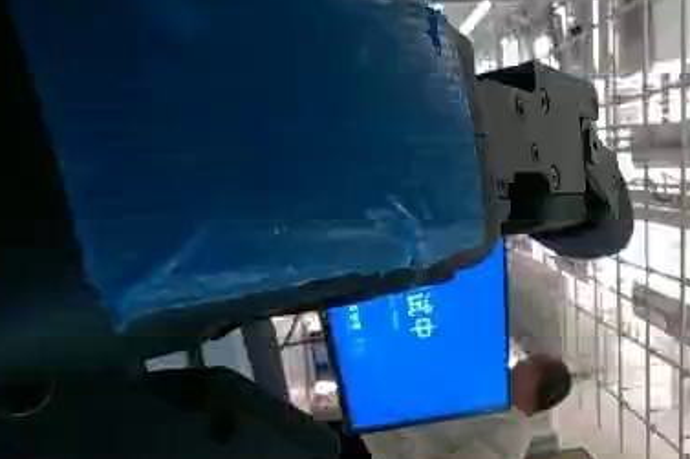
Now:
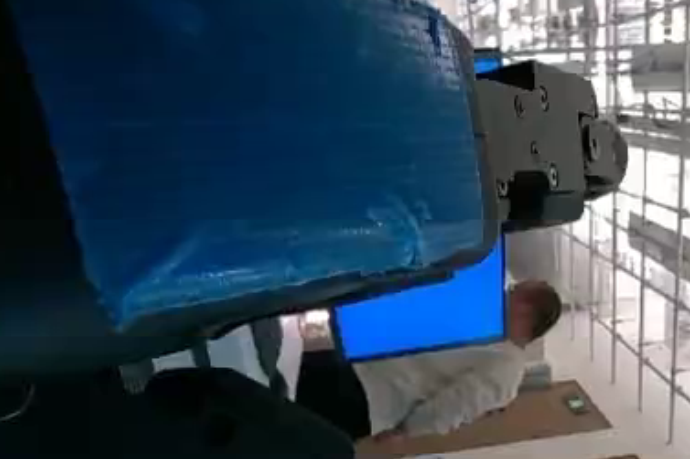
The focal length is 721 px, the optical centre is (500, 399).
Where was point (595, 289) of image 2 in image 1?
[601, 358]
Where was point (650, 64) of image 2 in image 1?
[649, 141]
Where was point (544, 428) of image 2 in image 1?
out of view
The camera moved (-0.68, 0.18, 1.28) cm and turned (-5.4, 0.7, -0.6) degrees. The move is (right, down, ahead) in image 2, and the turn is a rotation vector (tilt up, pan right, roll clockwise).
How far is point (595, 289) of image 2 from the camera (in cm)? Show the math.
Same point in image 1: (601, 358)
Lens distortion: small
Without the rotation = (601, 358) rotated by (5.4, -0.7, 0.6) degrees = (594, 290)
Shift in x = 594 - 595 = -1 px, too small to triangulate
Depth by eye: about 456.2 cm
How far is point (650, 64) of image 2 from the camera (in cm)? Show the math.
Same point in image 1: (649, 141)
Lens distortion: small
Without the rotation = (649, 141) rotated by (5.4, -0.7, 0.6) degrees = (649, 64)
Shift in x = 649 - 650 = -1 px, too small to triangulate
Depth by eye: about 361.1 cm
